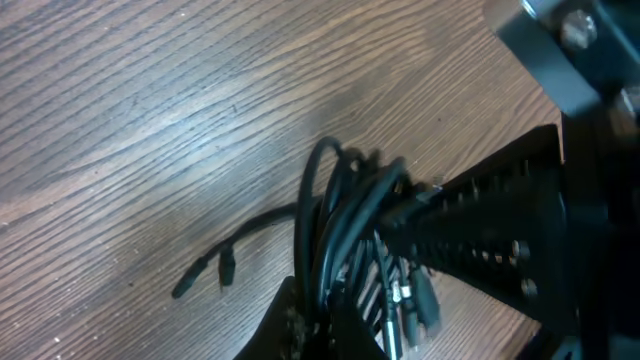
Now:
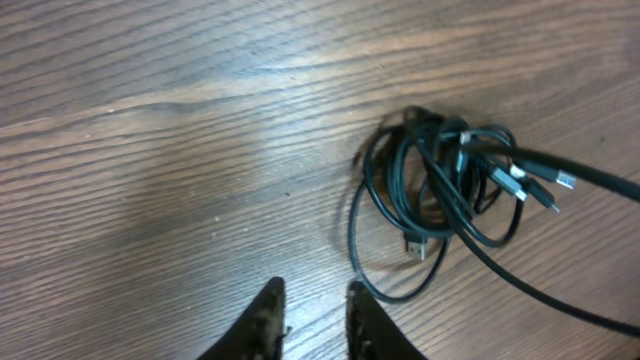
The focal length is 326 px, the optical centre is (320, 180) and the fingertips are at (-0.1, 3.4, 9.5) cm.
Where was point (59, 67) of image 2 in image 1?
out of view
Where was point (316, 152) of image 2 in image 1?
[147, 233]
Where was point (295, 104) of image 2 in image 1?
[107, 196]
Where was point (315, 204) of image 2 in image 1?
[166, 283]
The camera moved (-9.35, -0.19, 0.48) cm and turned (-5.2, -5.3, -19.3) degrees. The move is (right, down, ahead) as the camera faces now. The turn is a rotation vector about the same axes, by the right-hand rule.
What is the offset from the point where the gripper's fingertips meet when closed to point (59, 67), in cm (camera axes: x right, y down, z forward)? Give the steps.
In image 1: out of view, so can't triangulate
Estimated depth ≈ 17.7 cm
Right of the camera ≈ -14.4 cm
Down from the camera ≈ -6.2 cm
From the fingertips = (right, down, depth) − fingertips = (-14.4, -6.2, 17.7) − (-0.1, 3.4, 9.5) = (-14.3, -9.6, 8.2) cm
Would the fingertips close on that exact spot? no
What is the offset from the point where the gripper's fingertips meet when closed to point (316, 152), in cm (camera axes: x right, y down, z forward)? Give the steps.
In image 1: (147, 233)
Lens distortion: small
With the camera's turn undone = (147, 233) rotated by (5.2, 5.3, 19.3) degrees = (181, 150)
Disparity in x = 181 − 316 = -135 px
Pixels from centre = 181 − 320 = -139 px
Depth = (focal length × move right − pixels from centre × move ahead) / disparity = (326 × (-9.35) − (-139) × 0.48) / (-135) = (-3048.1 − (-66.72)) / (-135) = -2981.38 / (-135) = 22.1 cm
Right of the camera = (x − centre x) × depth / focal length = (316 − 320) × 22.1 / 326 = -0.3 cm
Down from the camera = (y − centre y) × depth / focal length = (152 − 180) × 22.1 / 326 = -1.9 cm
From the fingertips = (right, down, depth) − fingertips = (-0.3, -1.9, 22.1) − (-0.1, 3.4, 9.5) = (-0.2, -5.3, 12.6) cm
Would the fingertips close on that exact spot? no
